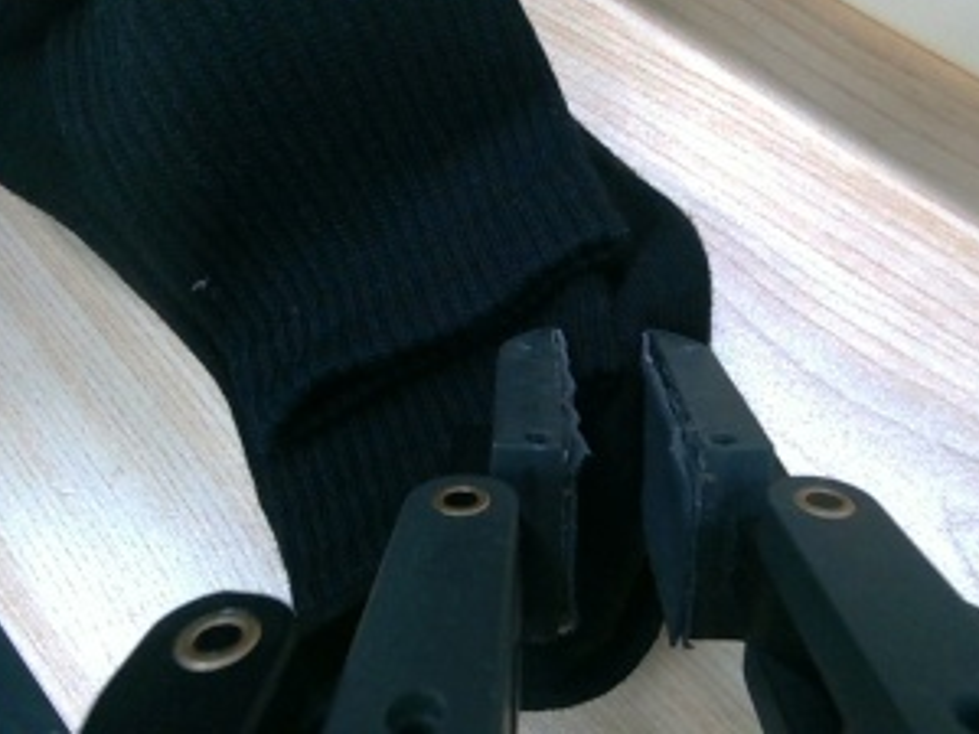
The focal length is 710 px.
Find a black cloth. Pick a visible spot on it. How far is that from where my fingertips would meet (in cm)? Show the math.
Where the fingertips would meet: at (593, 383), depth ≈ 11.2 cm
Black cloth: at (282, 122), depth ≈ 10.3 cm
Forward = object depth − fingertip depth = 10.3 − 11.2 = -0.9 cm
Right of the fingertips ≈ -4.6 cm
Down from the fingertips ≈ -3.9 cm
Total distance = √(forward² + right² + down²) = √((-0.9)² + (-4.6)² + (-3.9)²) = 6.1 cm
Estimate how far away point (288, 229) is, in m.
0.11
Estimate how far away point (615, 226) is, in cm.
10.6
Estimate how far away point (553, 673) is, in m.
0.10
